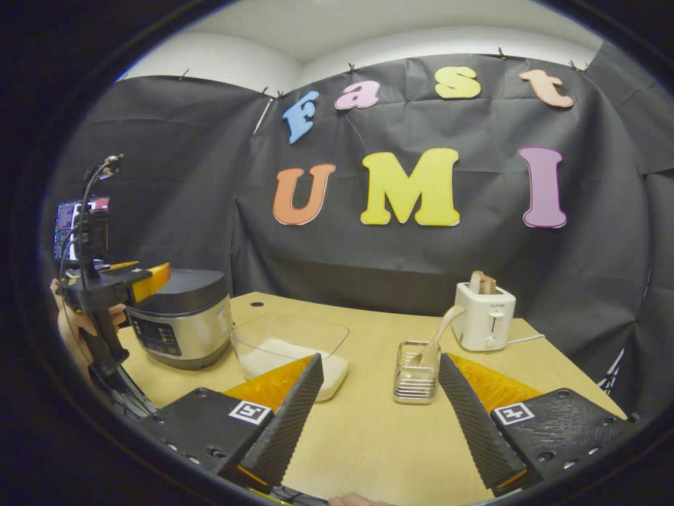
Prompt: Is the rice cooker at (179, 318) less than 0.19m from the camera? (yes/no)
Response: No.

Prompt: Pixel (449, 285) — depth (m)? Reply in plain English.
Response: Depth: 0.69m.

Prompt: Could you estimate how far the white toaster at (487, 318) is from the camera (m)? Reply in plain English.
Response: Close to 0.43m.

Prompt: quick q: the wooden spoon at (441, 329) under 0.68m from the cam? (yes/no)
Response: Yes.

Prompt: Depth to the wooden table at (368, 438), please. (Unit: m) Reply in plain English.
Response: Looks like 0.23m.

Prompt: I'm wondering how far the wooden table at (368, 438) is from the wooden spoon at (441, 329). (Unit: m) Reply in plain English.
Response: About 0.25m, straight-line.

